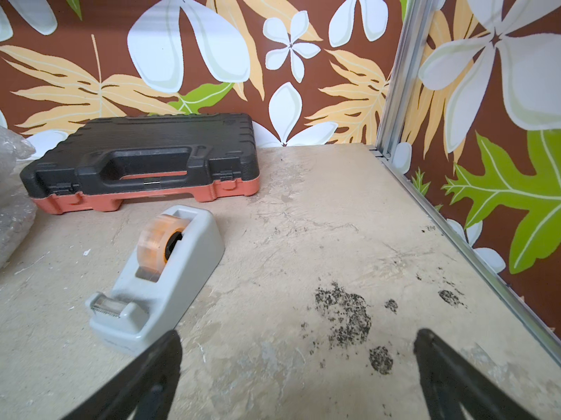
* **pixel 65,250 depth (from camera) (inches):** 10.6
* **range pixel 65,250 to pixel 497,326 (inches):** 17.0
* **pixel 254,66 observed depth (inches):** 16.7
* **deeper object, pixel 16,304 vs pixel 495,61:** pixel 495,61
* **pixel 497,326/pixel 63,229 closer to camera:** pixel 497,326
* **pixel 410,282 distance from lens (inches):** 9.1
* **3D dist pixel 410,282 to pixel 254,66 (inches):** 15.9
